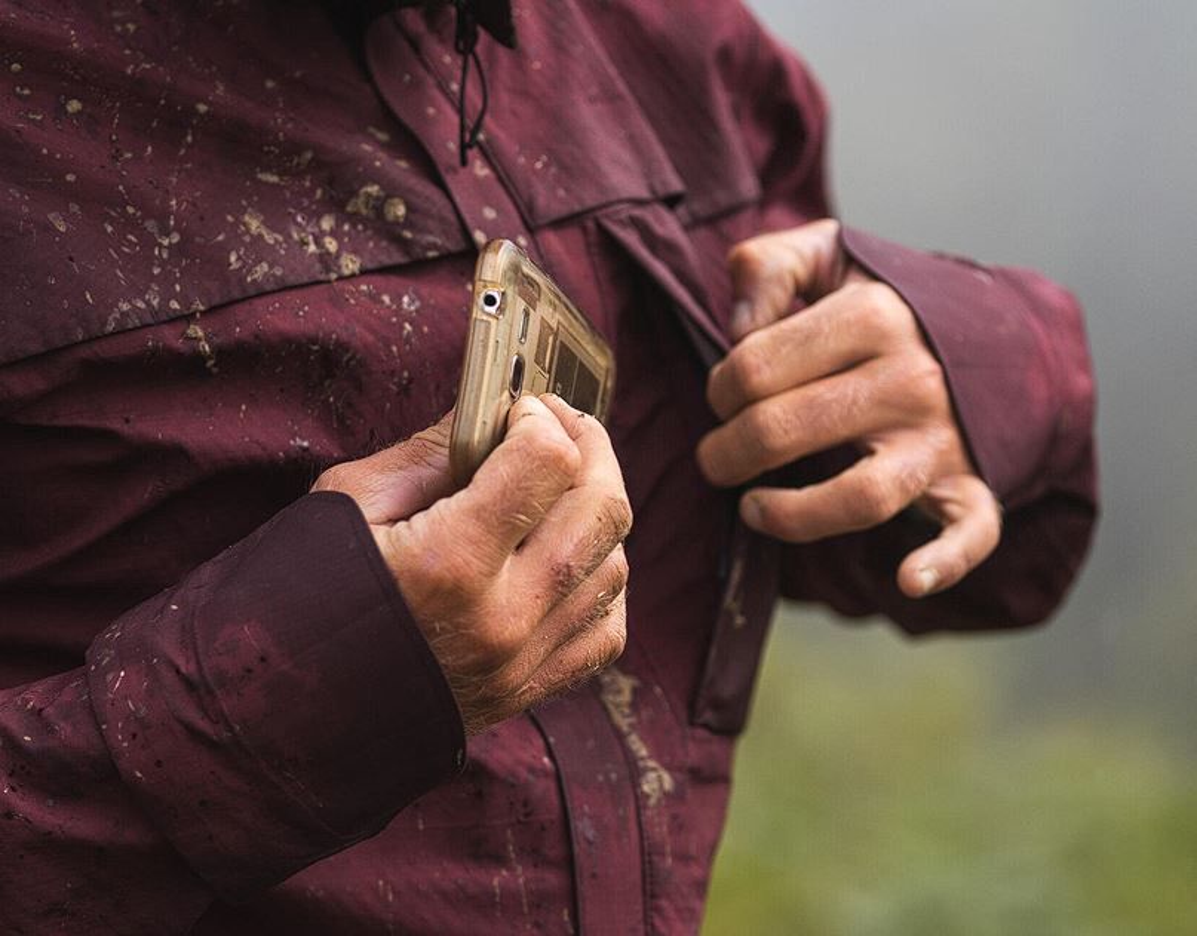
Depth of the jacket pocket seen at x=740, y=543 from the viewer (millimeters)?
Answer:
I'd estimate 898 mm.
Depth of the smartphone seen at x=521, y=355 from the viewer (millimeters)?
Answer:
I'd estimate 693 mm.
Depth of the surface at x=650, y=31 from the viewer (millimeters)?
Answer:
I'd estimate 922 mm.
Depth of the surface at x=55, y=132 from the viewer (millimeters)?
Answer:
I'd estimate 710 mm.
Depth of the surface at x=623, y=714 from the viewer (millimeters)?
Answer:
I'd estimate 853 mm.
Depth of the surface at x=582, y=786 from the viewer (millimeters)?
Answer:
I'd estimate 805 mm.
